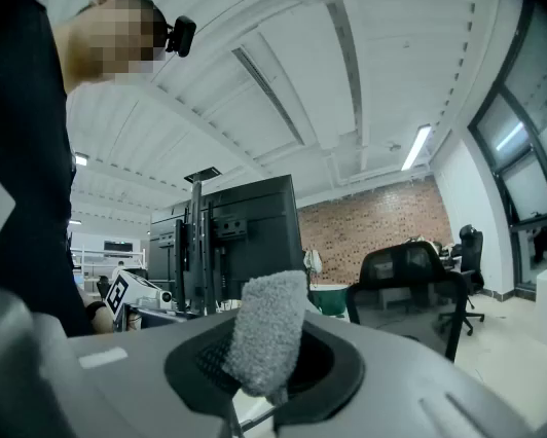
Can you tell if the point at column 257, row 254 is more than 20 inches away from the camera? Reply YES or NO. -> YES
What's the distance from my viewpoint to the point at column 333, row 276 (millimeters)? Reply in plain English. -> The z-distance from the camera to the point at column 333, row 276 is 3254 millimeters.
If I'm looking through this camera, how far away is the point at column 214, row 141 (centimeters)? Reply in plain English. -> Relative to the camera, the point at column 214, row 141 sits at a depth of 186.0 centimeters.
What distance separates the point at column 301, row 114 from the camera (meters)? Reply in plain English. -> The point at column 301, row 114 has a depth from the camera of 1.513 meters.
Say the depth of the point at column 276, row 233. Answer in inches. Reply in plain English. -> The depth of the point at column 276, row 233 is 33.5 inches.
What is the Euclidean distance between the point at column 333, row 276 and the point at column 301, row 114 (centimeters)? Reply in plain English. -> The vector from the point at column 333, row 276 to the point at column 301, row 114 has a length of 316.5 centimeters.
